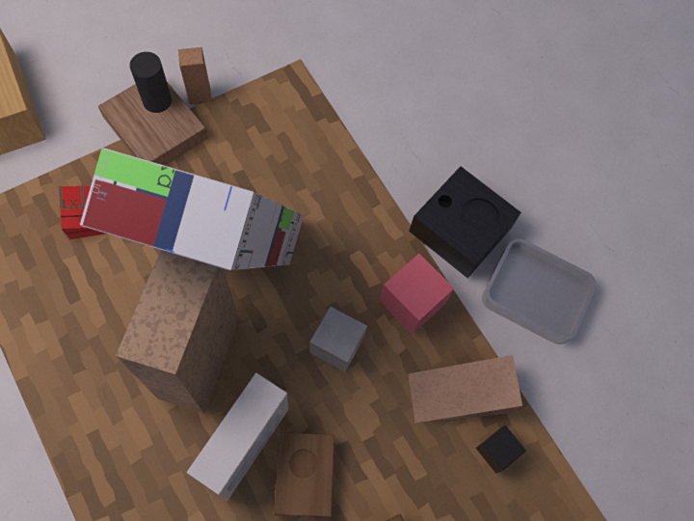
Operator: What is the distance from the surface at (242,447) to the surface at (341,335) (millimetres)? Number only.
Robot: 122
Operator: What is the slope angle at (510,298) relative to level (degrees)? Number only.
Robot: 0
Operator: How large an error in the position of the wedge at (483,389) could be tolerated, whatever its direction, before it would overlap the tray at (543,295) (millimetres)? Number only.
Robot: 40
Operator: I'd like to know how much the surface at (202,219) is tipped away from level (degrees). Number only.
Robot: 23
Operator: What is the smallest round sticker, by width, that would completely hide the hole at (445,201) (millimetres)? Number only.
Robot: 13
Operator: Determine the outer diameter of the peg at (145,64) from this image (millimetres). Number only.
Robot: 27
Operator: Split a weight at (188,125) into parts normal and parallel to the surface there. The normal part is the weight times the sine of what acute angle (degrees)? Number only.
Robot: 90
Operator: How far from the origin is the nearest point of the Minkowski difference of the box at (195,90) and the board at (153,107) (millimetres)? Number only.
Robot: 7
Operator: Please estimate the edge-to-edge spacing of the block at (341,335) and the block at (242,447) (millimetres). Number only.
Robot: 49
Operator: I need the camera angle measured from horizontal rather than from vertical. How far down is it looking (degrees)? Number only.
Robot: 68
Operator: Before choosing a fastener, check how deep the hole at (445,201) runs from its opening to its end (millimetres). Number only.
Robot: 12
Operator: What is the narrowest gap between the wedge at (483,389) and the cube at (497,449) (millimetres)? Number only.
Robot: 12
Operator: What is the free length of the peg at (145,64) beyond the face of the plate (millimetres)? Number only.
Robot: 55
